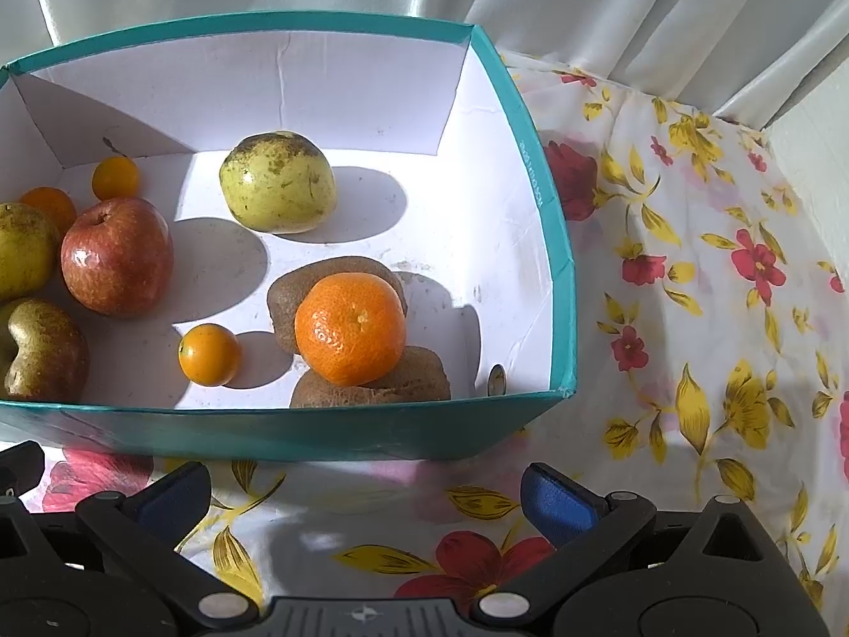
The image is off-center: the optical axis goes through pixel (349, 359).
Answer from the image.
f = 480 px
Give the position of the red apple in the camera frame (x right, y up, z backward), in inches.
[-4.5, 1.9, -7.8]
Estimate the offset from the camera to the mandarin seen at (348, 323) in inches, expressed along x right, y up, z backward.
[-0.2, 0.4, -7.1]
